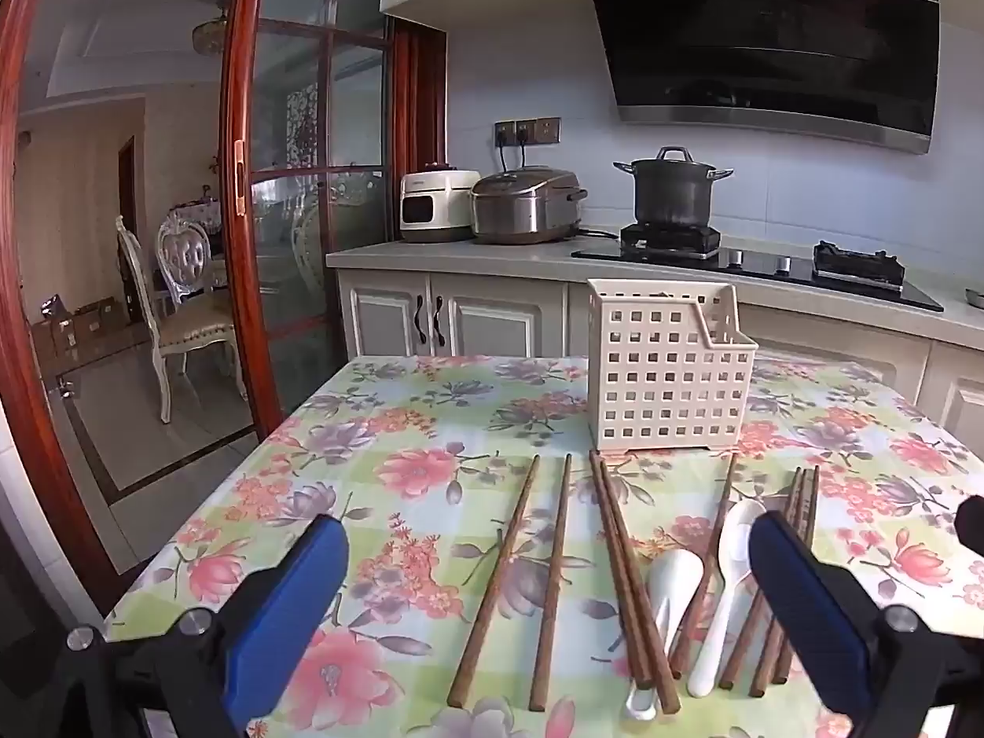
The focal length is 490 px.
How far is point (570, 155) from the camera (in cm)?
148.0
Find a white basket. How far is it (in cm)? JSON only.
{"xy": [666, 373], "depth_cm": 41.5}
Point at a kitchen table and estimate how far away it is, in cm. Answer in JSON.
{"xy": [394, 432], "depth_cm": 48.7}
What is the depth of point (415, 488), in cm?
39.1
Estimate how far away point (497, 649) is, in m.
0.245
